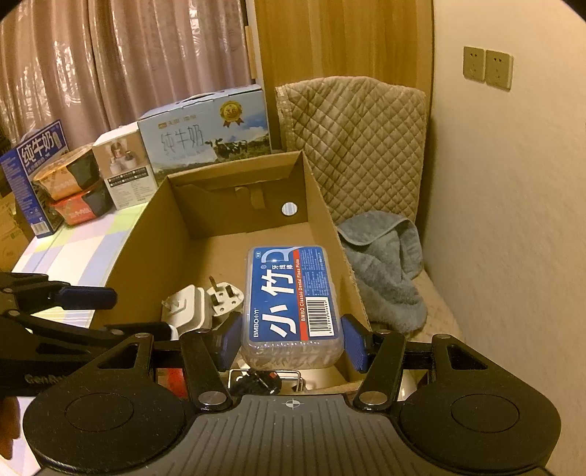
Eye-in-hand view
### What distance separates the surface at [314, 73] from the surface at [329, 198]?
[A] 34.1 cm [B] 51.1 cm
[A]

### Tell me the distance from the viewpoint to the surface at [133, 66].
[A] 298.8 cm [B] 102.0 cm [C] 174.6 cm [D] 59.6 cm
[B]

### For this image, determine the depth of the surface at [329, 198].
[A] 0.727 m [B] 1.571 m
[A]

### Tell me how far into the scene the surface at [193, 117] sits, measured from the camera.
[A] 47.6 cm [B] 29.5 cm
[A]

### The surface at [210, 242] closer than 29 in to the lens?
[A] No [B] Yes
[B]

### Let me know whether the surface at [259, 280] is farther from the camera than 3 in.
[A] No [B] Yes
[B]

